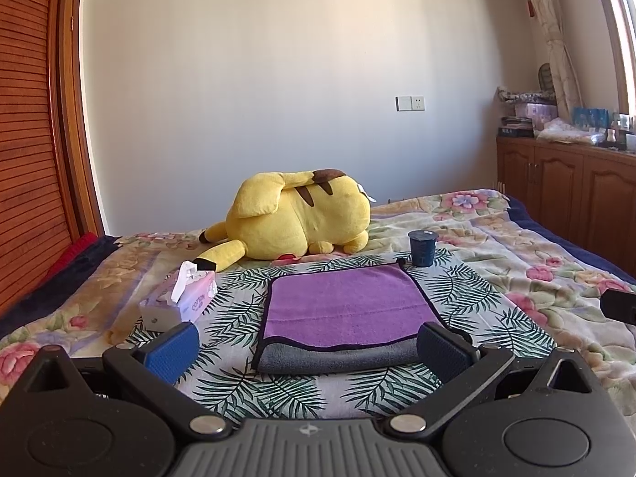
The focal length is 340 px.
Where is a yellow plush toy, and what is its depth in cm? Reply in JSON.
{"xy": [278, 215], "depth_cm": 84.4}
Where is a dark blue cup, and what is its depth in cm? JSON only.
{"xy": [422, 240], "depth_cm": 68.4}
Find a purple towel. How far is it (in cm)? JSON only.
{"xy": [353, 318], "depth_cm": 53.8}
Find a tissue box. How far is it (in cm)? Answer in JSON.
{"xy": [161, 314], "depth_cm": 52.5}
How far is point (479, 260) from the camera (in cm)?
74.7
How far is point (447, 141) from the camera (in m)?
1.821
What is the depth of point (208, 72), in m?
1.627
